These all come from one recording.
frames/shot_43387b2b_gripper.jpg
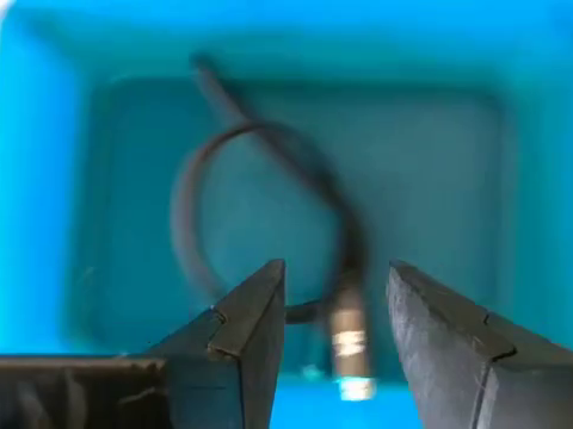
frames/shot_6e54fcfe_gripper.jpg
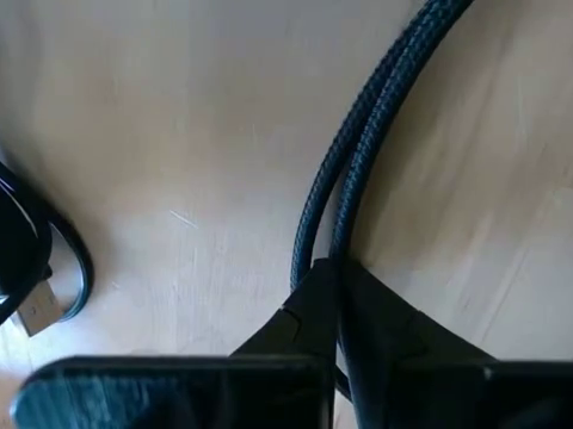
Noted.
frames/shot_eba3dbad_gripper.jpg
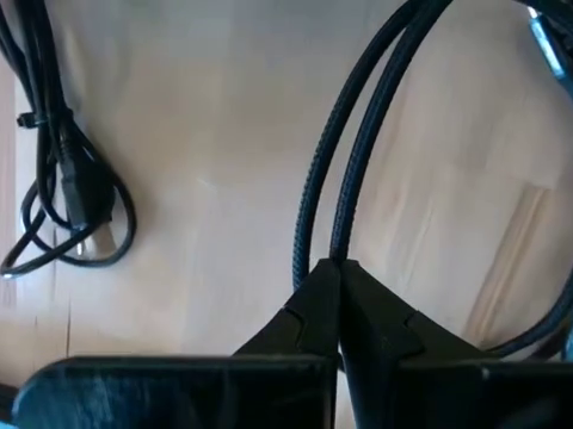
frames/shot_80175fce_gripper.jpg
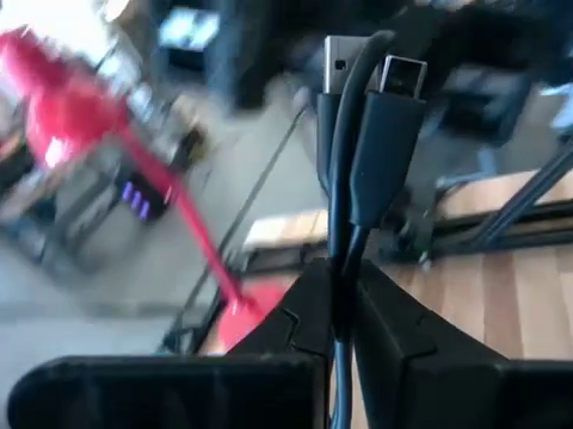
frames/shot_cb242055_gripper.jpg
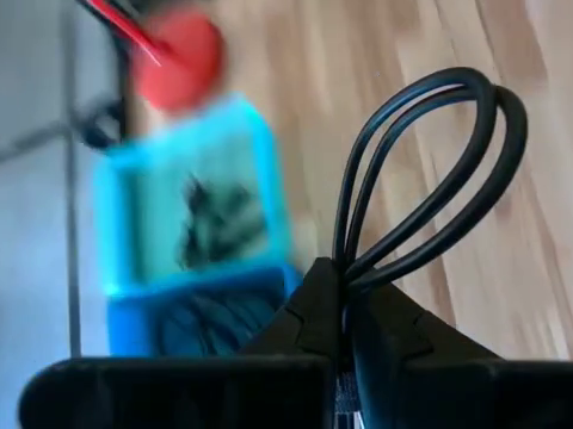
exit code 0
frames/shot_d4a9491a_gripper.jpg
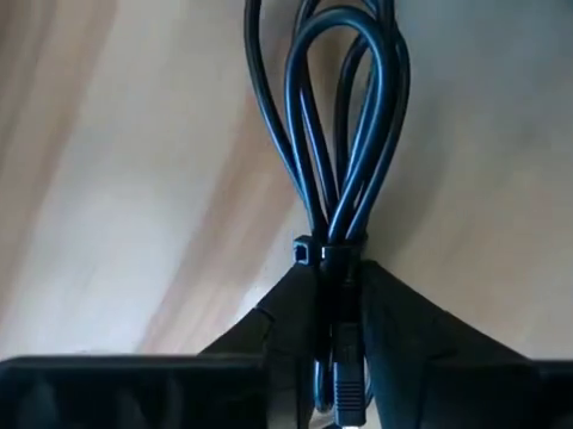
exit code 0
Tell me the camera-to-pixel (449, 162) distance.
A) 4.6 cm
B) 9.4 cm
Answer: B) 9.4 cm
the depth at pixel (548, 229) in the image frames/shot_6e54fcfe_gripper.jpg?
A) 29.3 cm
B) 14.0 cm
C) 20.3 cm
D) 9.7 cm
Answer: D) 9.7 cm
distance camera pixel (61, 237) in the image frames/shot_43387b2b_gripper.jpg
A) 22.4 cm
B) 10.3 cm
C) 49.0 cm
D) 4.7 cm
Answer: A) 22.4 cm
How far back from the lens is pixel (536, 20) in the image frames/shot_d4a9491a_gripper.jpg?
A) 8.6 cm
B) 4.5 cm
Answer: A) 8.6 cm
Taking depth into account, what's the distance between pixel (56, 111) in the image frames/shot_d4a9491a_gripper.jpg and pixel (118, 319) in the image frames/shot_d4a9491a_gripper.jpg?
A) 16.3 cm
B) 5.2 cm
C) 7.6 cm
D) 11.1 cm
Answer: B) 5.2 cm
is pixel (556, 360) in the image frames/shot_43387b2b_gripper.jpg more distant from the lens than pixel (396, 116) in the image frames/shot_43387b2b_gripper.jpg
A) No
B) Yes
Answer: A) No
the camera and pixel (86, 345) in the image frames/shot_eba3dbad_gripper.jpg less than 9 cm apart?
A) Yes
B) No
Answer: B) No
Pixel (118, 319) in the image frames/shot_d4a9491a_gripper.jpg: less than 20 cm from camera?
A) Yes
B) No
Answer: A) Yes
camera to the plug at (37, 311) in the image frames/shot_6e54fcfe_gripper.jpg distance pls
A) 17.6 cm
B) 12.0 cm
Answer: B) 12.0 cm
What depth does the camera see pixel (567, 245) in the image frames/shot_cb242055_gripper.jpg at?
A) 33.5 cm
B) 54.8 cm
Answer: A) 33.5 cm
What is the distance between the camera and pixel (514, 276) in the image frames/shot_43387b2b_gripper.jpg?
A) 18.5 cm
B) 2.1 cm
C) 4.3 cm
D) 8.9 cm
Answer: A) 18.5 cm
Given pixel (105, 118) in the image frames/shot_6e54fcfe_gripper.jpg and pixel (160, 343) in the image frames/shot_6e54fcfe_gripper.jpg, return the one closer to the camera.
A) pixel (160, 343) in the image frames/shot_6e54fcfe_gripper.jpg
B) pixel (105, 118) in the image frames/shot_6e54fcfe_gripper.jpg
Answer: B) pixel (105, 118) in the image frames/shot_6e54fcfe_gripper.jpg
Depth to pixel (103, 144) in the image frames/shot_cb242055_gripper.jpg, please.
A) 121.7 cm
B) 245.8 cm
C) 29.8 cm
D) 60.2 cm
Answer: D) 60.2 cm
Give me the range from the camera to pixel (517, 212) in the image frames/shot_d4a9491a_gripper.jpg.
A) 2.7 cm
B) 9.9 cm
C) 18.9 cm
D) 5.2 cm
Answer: B) 9.9 cm
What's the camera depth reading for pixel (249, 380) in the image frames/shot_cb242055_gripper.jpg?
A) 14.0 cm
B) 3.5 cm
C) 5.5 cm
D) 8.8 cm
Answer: B) 3.5 cm
